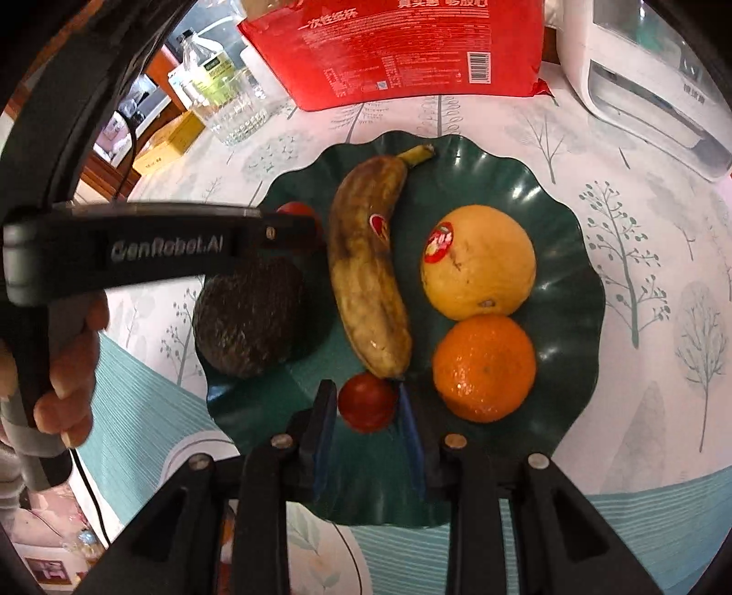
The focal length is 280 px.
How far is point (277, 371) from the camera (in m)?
0.161
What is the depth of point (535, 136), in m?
0.172
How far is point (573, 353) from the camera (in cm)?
10.4
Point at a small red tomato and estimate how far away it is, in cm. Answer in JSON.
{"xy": [367, 399], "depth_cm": 11.1}
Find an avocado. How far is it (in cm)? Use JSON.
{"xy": [247, 315], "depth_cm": 12.1}
